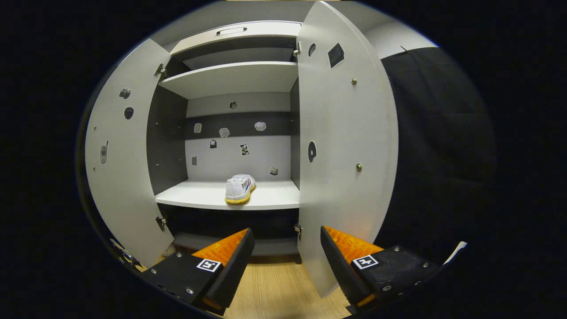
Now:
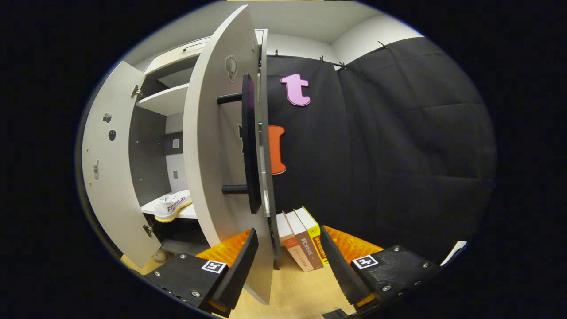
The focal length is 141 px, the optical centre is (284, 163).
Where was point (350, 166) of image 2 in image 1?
hidden
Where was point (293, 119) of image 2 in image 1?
hidden
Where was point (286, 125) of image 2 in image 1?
hidden
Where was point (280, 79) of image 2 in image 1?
hidden
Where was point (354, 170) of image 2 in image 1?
hidden
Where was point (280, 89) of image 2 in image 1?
hidden
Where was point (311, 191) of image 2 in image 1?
hidden
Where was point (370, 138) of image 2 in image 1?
hidden
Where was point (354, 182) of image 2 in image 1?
hidden
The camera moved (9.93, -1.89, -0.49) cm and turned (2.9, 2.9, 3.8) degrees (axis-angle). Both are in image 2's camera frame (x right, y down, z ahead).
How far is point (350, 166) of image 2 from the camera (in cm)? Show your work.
Same point in image 1: hidden, so can't triangulate
Estimated depth: about 82.1 cm
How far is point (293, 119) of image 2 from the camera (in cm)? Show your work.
Same point in image 1: hidden, so can't triangulate
Estimated depth: about 76.0 cm
